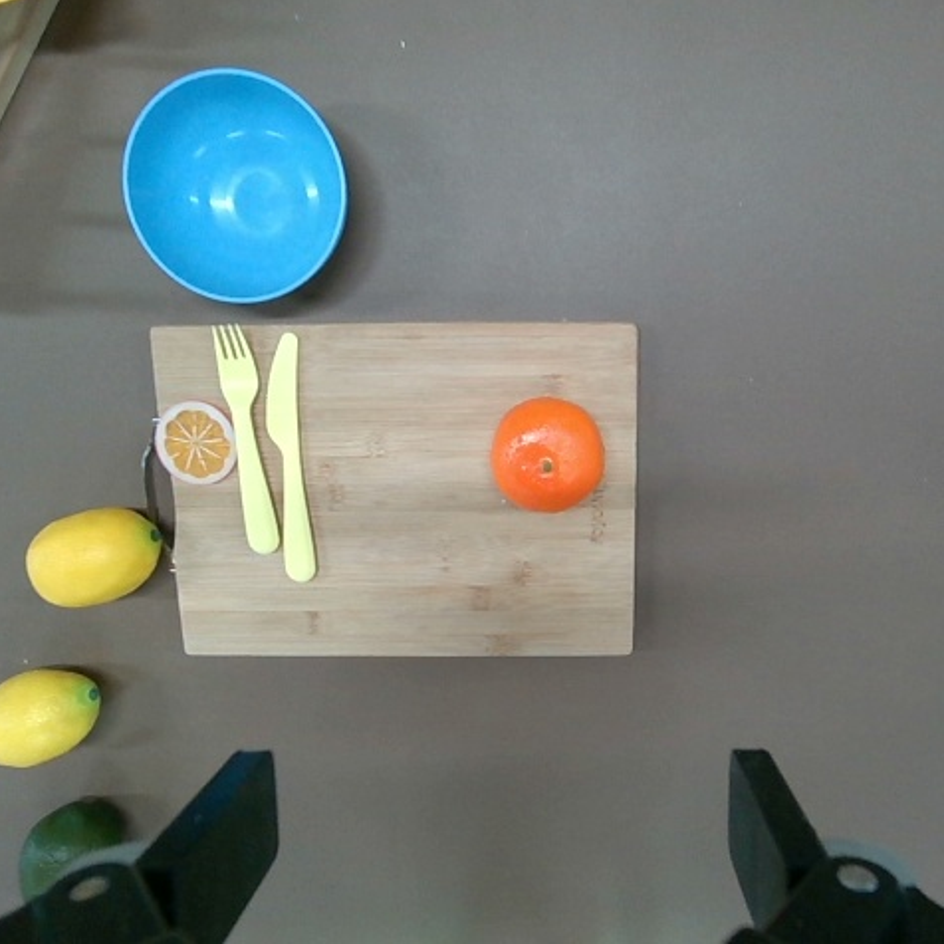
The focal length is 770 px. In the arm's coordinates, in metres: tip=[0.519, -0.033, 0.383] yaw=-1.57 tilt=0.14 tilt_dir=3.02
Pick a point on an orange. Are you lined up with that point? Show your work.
Orange: at (550, 447)
Where the gripper would land: (545, 461)
Offset right in the image ≈ 0.004 m
Offset up in the image ≈ 0.009 m
Image right, in the arm's axes = (cos(yaw), sin(yaw)) = (cos(-1.57), sin(-1.57)) = (0.001, -1.000)
Image up, in the arm's axes = (-sin(yaw), cos(yaw)) = (1.000, 0.001)
Move = offset right · image right + offset up · image up = 0.004 · (0.001, -1.000) + 0.009 · (1.000, 0.001) = (0.009, -0.004) m
Goal = tip + move = (0.519, -0.033) + (0.009, -0.004) = (0.528, -0.037) m
Length of the move = √(0.009² + (-0.004)²) = 0.010 m
Lined up (within 0.02 m)? 0.010 < 0.02, so yes
